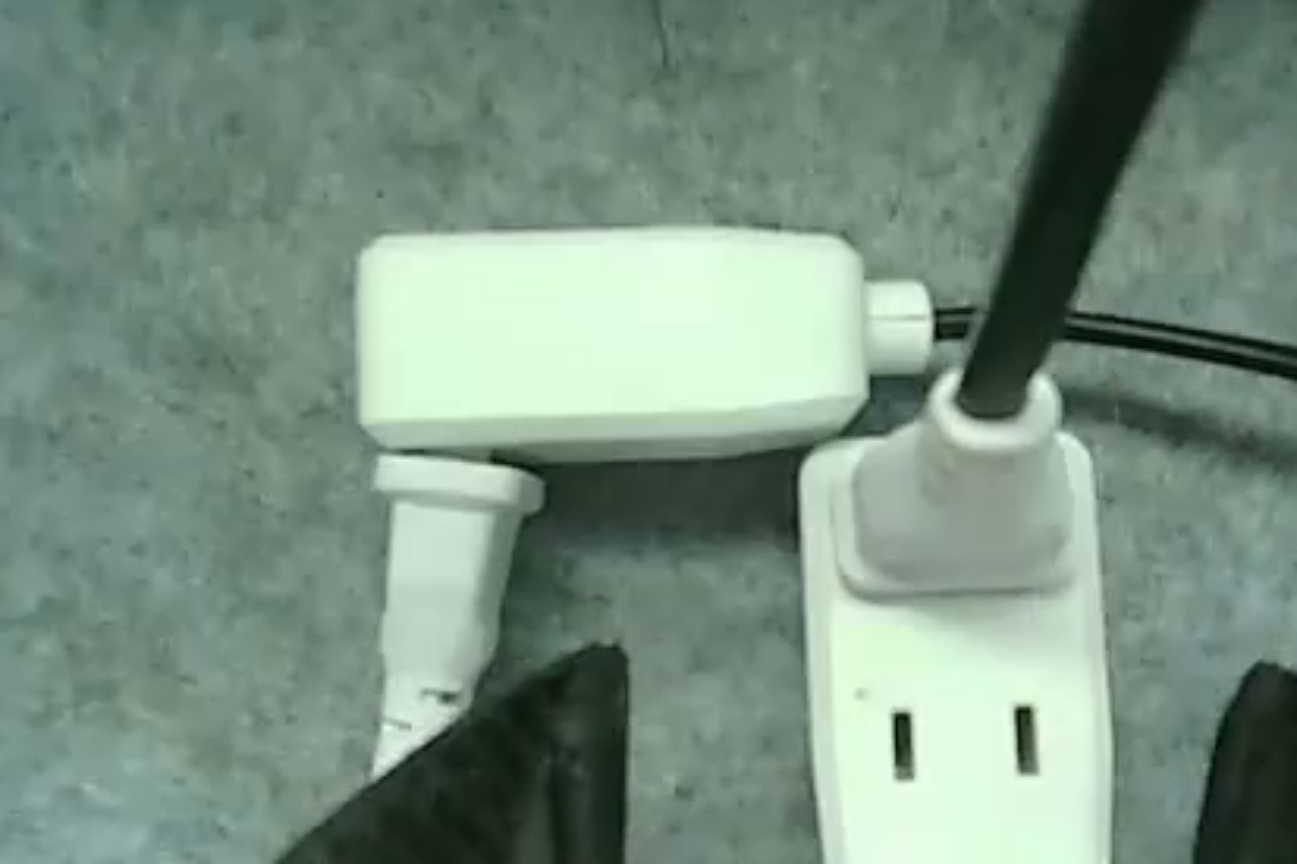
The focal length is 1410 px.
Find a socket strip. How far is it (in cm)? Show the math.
Location: (965, 849)
Opposite edges: (807, 698), (1105, 680)
Span in pixels = √((1105 - 807)² + (698 - 680)²) = 299 px
True span ≈ 2.9 cm
Depth = focal length × true span / span in pixels = 1410 × 2.9 / 299 = 13.7 cm
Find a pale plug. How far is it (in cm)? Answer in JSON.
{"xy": [965, 494], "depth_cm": 11.5}
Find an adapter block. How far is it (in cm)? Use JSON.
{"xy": [604, 337], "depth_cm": 12.8}
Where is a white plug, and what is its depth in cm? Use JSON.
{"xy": [453, 567], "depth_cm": 13.2}
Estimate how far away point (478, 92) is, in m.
0.16
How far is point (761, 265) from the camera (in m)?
0.13
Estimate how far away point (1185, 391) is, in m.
0.16
